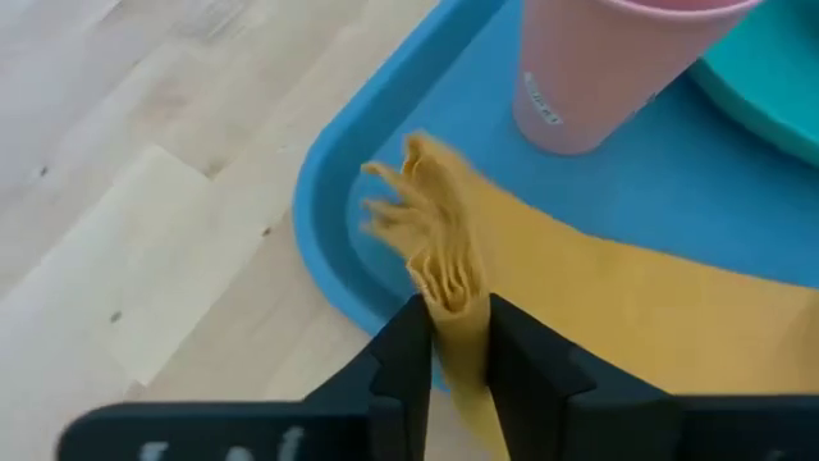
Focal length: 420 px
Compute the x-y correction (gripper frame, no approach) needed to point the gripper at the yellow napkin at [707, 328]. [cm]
12.2 to the right; 4.8 down
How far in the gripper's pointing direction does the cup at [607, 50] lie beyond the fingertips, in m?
0.055
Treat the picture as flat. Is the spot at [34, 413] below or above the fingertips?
below
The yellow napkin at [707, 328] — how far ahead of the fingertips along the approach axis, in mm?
64
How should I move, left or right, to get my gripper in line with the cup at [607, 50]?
right
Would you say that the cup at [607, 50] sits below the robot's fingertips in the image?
no
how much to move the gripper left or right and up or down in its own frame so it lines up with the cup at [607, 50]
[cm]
5.5 to the right; 6.6 up
